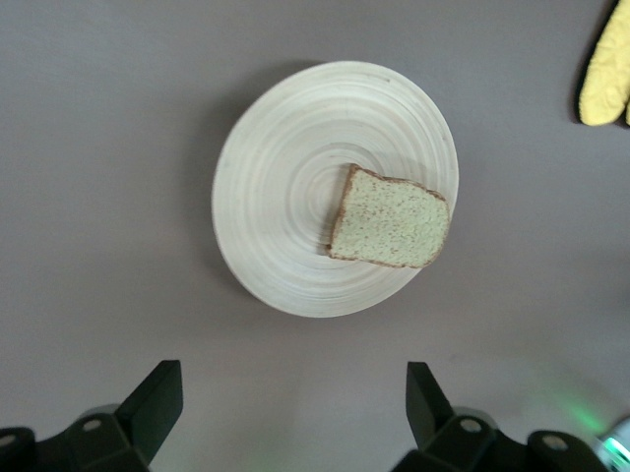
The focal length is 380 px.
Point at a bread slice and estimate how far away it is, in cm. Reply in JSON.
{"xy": [392, 221], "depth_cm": 47.6}
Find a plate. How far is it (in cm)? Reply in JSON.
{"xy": [336, 115], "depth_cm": 42.1}
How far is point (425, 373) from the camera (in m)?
0.139
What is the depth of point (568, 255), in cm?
67.2
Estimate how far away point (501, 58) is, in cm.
48.5
